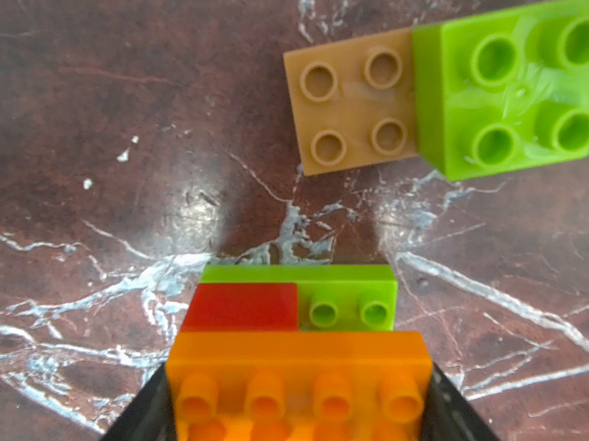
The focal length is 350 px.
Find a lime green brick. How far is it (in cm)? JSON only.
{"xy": [507, 66], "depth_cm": 6.7}
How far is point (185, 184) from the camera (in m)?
0.11
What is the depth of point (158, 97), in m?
0.10
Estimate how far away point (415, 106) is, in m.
0.09
